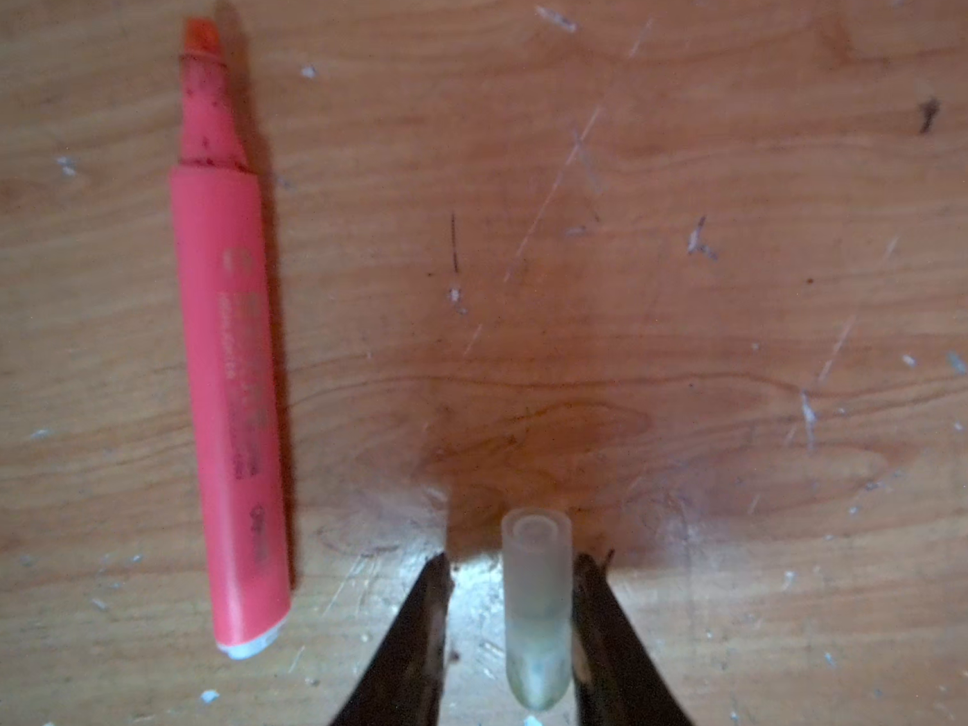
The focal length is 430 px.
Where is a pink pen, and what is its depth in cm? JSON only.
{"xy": [217, 207], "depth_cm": 8.2}
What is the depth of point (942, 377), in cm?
9.0
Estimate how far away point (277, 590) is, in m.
0.10
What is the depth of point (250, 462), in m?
0.09
